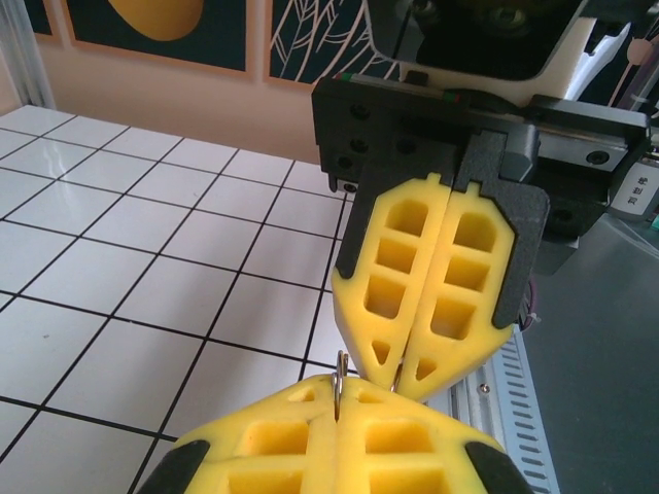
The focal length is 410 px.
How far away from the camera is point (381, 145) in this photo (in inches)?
5.41

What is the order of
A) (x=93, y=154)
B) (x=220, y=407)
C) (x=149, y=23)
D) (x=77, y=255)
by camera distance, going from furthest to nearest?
(x=149, y=23) > (x=93, y=154) > (x=77, y=255) > (x=220, y=407)

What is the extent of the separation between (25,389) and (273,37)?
58.3cm

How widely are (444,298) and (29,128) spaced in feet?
2.599

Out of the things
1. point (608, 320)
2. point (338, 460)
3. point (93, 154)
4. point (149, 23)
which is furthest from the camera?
point (149, 23)

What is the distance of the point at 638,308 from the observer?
52.5cm

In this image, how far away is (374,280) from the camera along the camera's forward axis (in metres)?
0.114

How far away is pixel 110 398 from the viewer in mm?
342

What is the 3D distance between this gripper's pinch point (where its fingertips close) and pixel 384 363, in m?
0.020

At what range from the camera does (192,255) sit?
488 millimetres

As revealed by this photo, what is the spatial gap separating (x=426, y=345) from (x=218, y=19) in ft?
2.305

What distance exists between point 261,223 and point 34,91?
0.568 meters

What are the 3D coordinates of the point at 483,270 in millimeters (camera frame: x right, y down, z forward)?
(42, 6, 110)

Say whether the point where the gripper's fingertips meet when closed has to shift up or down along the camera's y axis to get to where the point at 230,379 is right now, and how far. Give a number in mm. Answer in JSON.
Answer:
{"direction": "down", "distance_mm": 85}

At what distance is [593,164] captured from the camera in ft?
0.417

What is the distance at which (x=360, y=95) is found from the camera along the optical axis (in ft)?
0.411

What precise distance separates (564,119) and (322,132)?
7.5 cm

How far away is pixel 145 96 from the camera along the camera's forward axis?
2.448ft

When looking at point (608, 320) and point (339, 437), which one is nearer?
point (339, 437)

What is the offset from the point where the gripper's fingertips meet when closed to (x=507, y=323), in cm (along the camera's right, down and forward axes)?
(4.5, -1.5, 1.2)

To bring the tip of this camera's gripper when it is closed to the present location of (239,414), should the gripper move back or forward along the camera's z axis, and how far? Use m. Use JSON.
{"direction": "back", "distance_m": 0.021}

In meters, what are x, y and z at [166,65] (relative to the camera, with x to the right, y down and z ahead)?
(-0.283, -0.323, 0.709)

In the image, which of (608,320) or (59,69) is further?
(59,69)

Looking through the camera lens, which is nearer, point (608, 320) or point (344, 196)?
point (608, 320)

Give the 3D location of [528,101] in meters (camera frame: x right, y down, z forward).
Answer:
(0.062, -0.046, 0.125)

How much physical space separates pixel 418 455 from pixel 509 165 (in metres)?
0.083

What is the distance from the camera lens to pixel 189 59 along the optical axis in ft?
2.284
